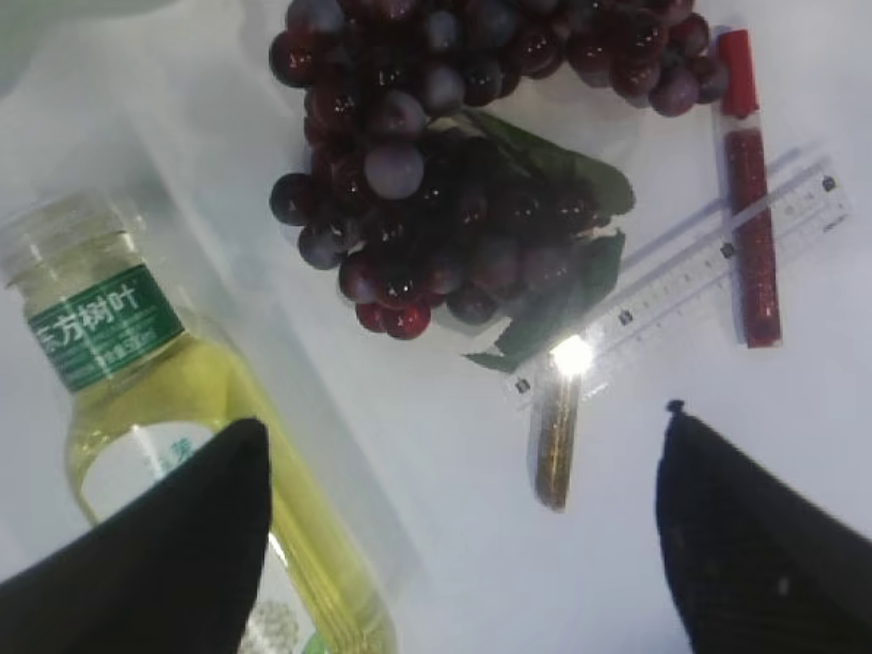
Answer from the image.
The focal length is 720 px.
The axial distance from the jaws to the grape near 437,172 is 131 millimetres.
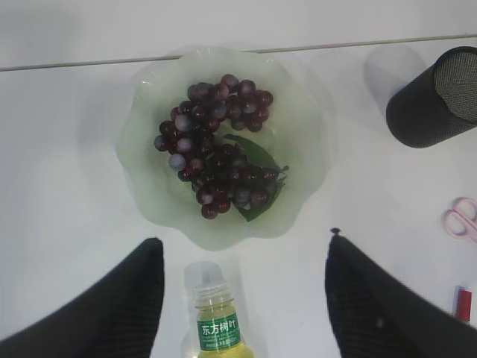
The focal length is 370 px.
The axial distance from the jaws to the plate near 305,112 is 303 millimetres.
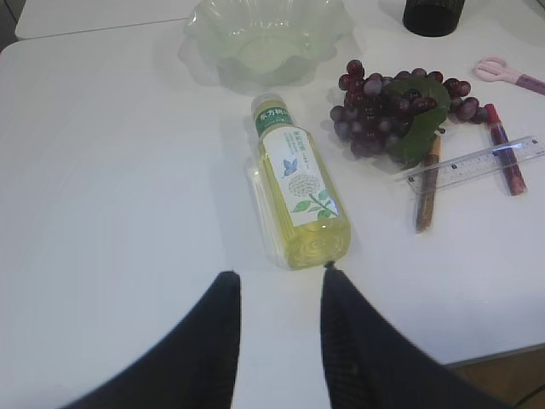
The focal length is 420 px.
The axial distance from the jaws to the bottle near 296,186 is 249 millimetres.
